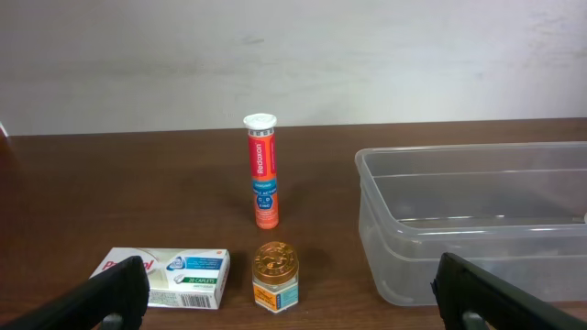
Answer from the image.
Prompt: How far left or right, up or down, and forward or back must the fingertips move to reach the white Panadol box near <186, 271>?
(A) 9.6 centimetres to the left / 13.1 centimetres up / 12.6 centimetres forward
(B) 9.6 centimetres to the right / 13.1 centimetres up / 12.6 centimetres forward
(C) 9.6 centimetres to the left / 13.1 centimetres down / 12.6 centimetres forward
(D) 9.6 centimetres to the right / 13.1 centimetres down / 12.6 centimetres forward
Response: C

Prompt: How far should the end effector advance along its axis to be level with the container near <483, 202>?
(A) 166.2 centimetres
(B) 44.2 centimetres
(C) 22.8 centimetres
(D) 85.7 centimetres
Response: C

Prompt: How much more must the gripper move forward for its fingers to be level with the gold embossed lid?
(A) 11.4 centimetres
(B) 7.6 centimetres
(C) 5.1 centimetres
(D) 17.0 centimetres
Response: A

Prompt: How far is the container near <483, 202> laterally from where the fingertips are?
(A) 22.6 centimetres to the left
(B) 22.6 centimetres to the right
Response: B

Prompt: Within 5 centimetres, is the end effector aimed at the gold embossed lid?
(A) No
(B) Yes
Response: A

